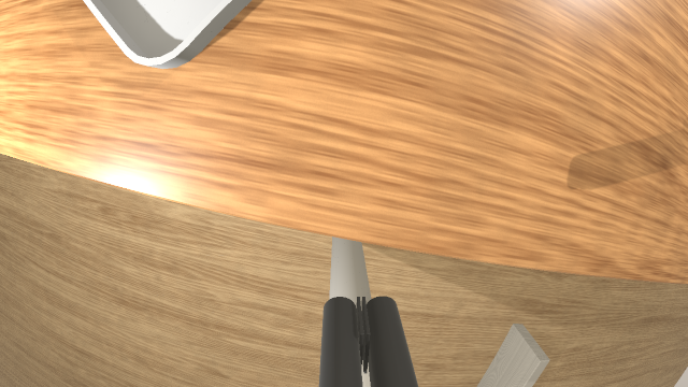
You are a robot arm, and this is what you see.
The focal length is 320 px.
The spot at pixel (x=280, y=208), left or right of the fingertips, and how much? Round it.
For the spot at pixel (x=280, y=208): 5 centimeters left.

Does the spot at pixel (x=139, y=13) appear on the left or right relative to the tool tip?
Left!

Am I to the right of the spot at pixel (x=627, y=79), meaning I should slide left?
no

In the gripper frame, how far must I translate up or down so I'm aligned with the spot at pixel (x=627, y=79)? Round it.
Approximately 12 centimeters up.

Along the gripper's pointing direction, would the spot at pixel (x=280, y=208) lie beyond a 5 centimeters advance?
yes

